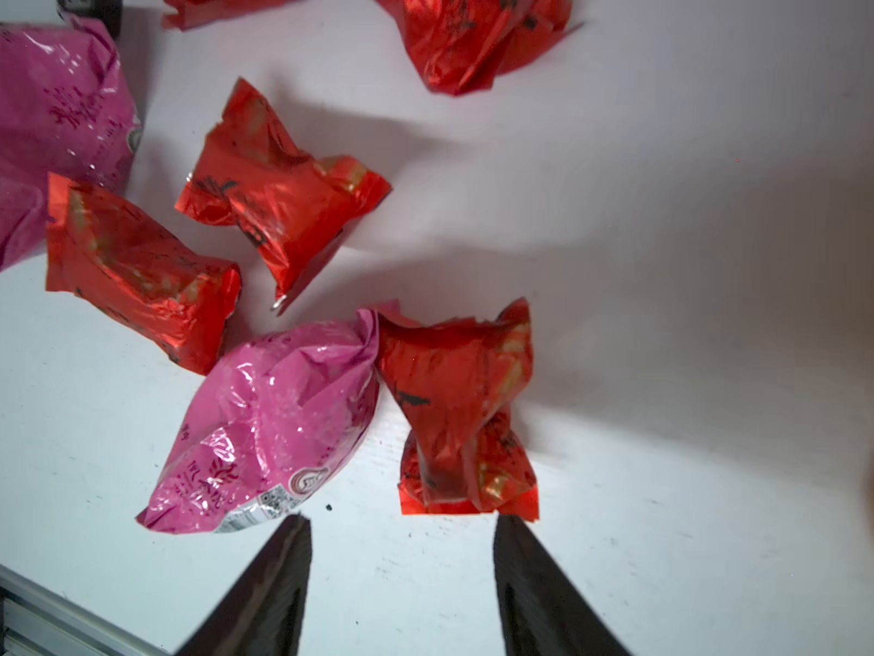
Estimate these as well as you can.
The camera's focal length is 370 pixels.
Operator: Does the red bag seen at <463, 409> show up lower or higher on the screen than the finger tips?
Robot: higher
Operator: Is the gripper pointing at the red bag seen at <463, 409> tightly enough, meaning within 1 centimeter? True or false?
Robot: false
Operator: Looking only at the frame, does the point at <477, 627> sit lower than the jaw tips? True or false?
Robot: true
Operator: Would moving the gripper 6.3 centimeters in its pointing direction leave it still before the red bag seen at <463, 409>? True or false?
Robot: false
